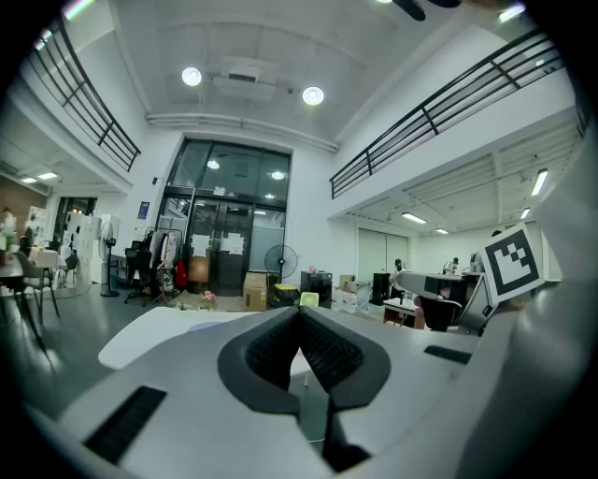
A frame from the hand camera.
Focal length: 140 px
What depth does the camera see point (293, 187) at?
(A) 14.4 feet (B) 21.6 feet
A
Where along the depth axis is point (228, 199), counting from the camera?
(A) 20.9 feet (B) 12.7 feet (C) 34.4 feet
B
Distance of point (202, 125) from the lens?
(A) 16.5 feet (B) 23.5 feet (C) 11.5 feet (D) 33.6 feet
C
